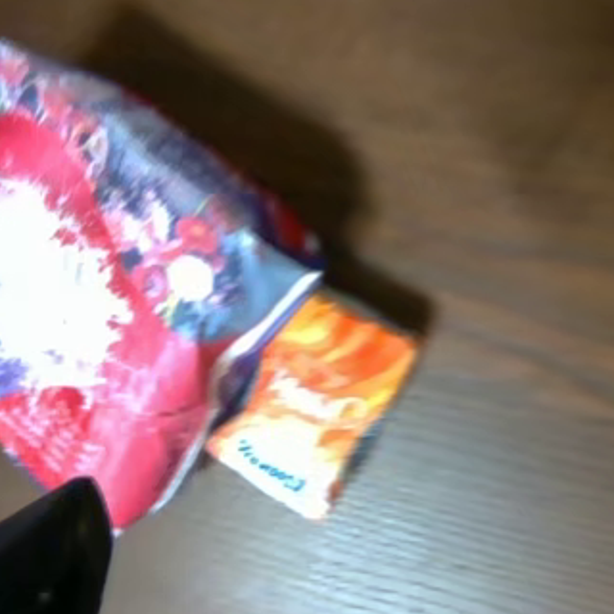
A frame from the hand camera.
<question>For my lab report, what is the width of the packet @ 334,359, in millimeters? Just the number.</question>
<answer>45</answer>
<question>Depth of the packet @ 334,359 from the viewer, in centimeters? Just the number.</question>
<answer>21.2</answer>
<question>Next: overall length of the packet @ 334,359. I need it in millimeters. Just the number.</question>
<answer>71</answer>
